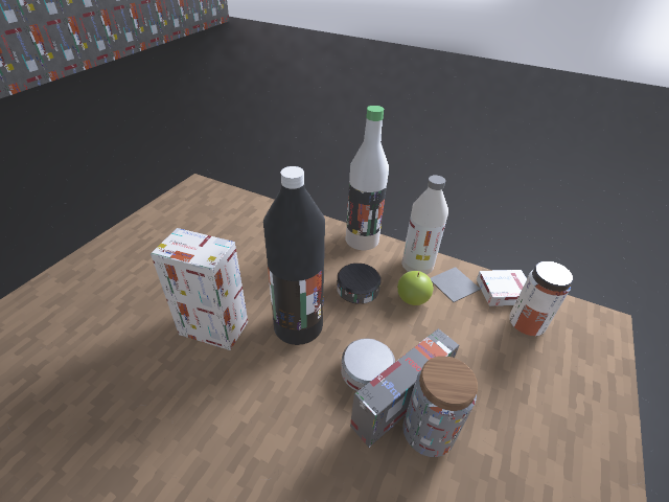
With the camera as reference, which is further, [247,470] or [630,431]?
[630,431]

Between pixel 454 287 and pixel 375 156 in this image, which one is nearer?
pixel 375 156

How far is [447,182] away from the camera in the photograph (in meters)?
2.429

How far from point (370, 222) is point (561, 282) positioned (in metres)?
0.365

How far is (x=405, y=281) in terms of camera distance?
2.447ft

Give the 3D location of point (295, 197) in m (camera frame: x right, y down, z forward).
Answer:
(-0.051, -0.071, 0.531)

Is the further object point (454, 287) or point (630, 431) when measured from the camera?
point (454, 287)

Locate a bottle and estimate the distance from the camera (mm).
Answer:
[425,228], 758 mm

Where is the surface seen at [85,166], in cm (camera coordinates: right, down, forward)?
(-149.4, -50.4, 242.4)

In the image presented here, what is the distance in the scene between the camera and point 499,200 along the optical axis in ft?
7.547

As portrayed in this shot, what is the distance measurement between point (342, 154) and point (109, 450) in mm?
2315

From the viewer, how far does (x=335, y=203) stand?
222.1 cm

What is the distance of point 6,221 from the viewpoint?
2006mm

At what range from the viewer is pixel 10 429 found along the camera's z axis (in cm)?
57.1

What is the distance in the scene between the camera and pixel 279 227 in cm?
54.2

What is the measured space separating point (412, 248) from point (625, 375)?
41.2 centimetres

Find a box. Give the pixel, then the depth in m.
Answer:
[394,388], 0.539 m

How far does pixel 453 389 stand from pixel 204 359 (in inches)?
15.79

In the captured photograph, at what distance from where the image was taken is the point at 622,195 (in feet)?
7.834
